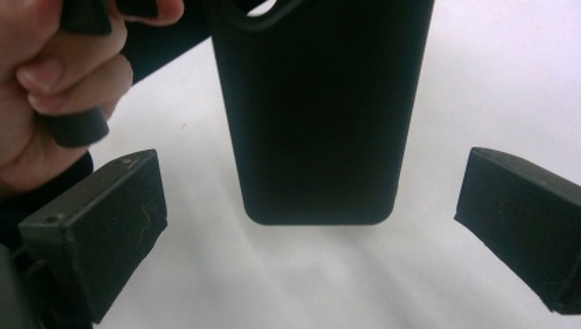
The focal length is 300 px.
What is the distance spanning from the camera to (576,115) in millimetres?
192

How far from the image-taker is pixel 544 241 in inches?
2.65

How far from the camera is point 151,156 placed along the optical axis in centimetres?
8.1

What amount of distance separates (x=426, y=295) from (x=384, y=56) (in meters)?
0.125

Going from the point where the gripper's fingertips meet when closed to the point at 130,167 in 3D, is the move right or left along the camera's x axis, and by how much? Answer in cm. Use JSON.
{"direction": "left", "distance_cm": 4.8}

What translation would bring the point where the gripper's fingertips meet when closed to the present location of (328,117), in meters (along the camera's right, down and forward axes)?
(0.006, -0.025, 0.005)

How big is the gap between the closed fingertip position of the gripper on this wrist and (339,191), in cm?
2.8

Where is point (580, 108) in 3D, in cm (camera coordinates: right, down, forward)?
(19.0, -3.6, 19.5)

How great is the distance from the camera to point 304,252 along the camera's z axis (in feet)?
0.629

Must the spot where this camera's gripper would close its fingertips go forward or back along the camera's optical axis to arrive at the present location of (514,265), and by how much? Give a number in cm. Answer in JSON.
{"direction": "back", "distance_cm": 3.8}

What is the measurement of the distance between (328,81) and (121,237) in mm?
83

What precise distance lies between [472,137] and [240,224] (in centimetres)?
17.5

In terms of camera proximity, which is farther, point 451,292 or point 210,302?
point 210,302

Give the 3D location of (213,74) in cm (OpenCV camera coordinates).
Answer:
(-9.5, -11.0, 36.7)

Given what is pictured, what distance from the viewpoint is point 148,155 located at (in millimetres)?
81

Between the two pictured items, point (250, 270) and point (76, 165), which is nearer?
point (76, 165)

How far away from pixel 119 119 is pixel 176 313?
269 millimetres

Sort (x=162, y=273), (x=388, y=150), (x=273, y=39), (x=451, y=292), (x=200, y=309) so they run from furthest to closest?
(x=162, y=273), (x=200, y=309), (x=451, y=292), (x=388, y=150), (x=273, y=39)

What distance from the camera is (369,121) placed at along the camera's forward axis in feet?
0.386

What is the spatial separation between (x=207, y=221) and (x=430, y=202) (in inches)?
6.33

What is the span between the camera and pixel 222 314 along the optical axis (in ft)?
0.604

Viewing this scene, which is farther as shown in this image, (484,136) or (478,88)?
(478,88)

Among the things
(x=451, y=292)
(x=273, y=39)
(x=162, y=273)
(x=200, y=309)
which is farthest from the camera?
(x=162, y=273)

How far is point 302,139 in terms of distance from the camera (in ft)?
0.406

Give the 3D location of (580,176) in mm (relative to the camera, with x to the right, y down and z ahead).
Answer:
(166, 7, 170)

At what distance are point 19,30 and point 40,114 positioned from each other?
0.158 feet

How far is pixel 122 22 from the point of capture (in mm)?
133
